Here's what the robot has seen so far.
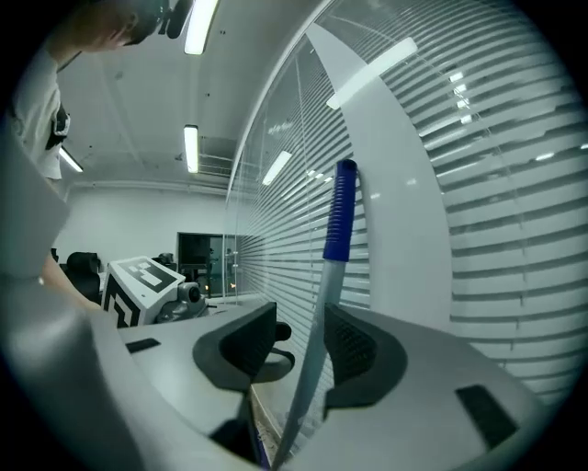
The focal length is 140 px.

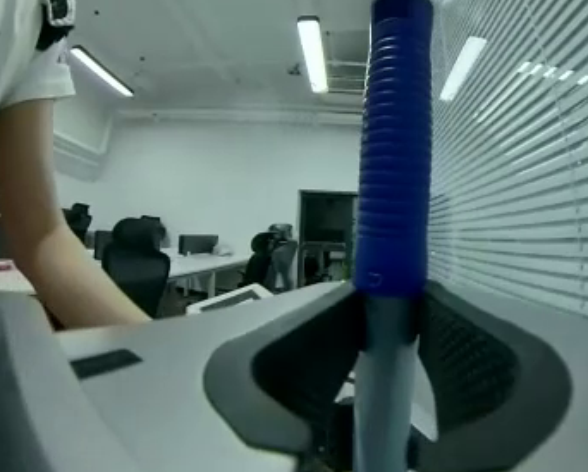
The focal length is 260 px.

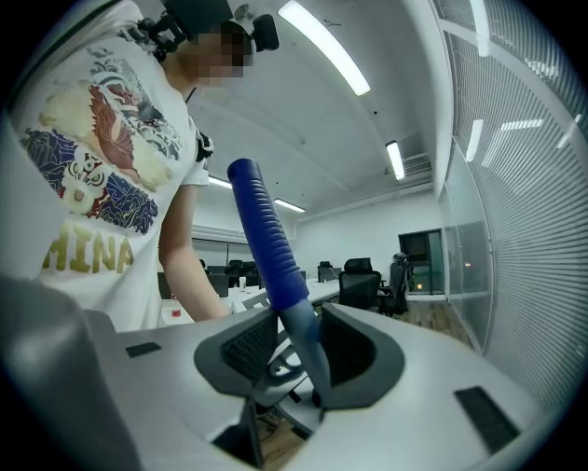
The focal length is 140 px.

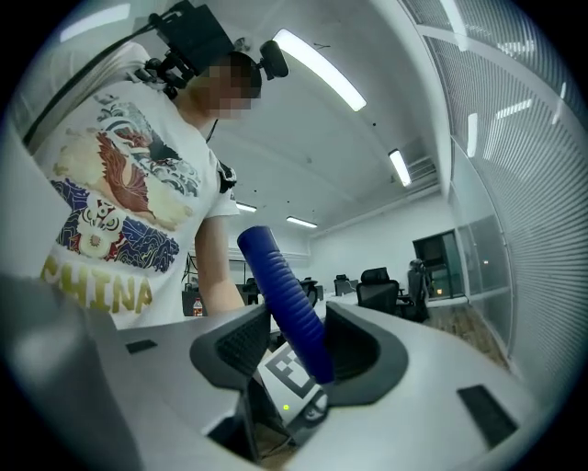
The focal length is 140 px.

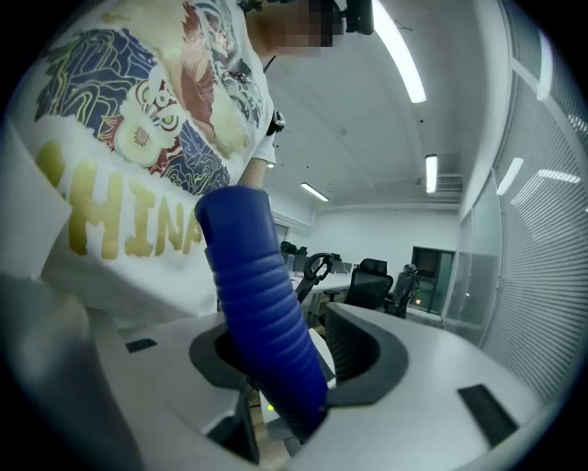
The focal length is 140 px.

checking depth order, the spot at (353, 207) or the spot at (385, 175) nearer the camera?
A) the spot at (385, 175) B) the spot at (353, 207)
A
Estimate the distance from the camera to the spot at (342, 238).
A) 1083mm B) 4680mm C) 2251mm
B
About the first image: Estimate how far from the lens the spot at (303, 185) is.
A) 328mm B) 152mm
A
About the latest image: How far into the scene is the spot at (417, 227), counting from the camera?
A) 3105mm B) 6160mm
A
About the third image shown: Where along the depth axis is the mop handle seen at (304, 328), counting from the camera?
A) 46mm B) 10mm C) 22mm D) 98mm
D
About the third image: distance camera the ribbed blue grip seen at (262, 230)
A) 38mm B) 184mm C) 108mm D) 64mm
C
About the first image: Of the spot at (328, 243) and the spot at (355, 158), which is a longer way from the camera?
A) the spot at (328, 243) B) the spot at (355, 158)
B
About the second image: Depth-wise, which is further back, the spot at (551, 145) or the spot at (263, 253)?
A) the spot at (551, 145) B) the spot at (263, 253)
B
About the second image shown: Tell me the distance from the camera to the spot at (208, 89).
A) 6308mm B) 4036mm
B
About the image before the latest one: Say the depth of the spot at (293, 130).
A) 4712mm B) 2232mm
B
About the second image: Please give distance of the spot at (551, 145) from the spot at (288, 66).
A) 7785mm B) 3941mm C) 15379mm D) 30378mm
B
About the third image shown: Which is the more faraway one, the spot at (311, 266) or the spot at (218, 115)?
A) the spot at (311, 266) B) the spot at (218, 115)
A
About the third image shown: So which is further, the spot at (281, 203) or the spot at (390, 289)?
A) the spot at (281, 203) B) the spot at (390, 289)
A
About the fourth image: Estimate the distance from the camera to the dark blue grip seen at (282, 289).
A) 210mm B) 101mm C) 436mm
B
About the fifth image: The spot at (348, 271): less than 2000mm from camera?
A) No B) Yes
A
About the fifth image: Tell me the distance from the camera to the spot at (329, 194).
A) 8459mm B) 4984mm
B
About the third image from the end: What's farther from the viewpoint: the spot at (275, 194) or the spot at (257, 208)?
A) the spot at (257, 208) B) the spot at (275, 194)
B
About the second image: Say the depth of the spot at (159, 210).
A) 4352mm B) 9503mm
A
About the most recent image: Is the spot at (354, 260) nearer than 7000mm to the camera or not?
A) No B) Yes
B
